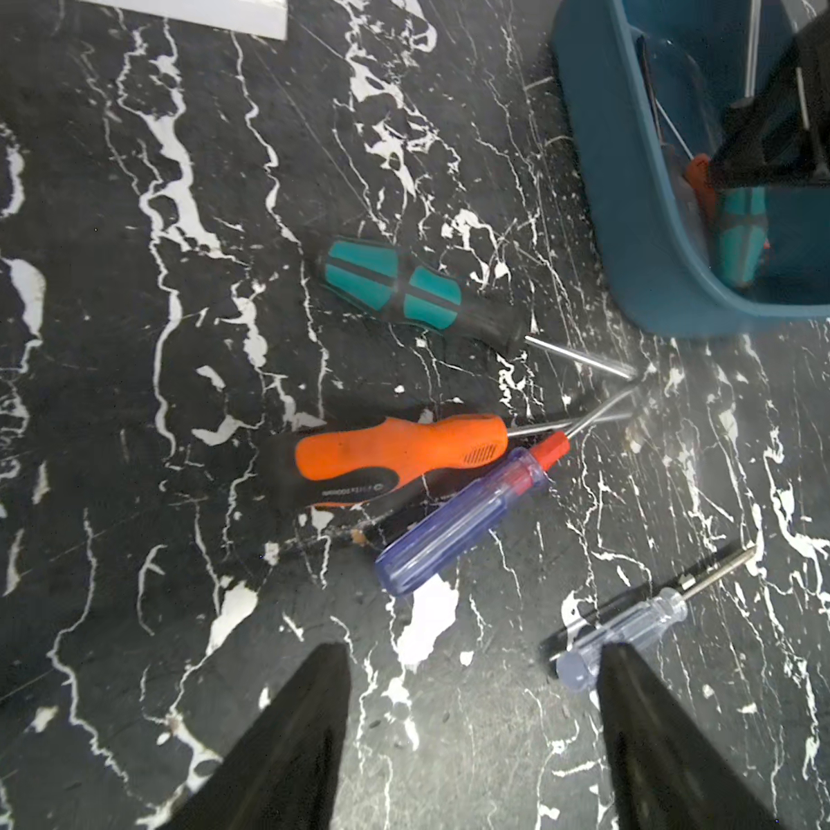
left/right + up/down from the tool axis to the teal storage box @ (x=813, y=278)

Right: 21.7 centimetres, then up: 2.2 centimetres.

Is the orange screwdriver less than 6.5 centimetres from where the fingers end? (yes/no)

No.

Give the along-axis distance from the fingertip plane to the teal storage box.

24.0 centimetres.

